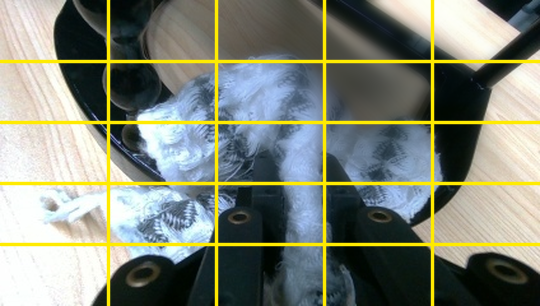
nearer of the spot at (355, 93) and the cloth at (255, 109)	the cloth at (255, 109)
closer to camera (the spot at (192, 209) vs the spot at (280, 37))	the spot at (192, 209)
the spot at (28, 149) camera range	11.5 cm
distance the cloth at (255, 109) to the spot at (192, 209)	3.8 cm
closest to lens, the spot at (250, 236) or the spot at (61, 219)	the spot at (250, 236)
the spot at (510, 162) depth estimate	19.6 cm
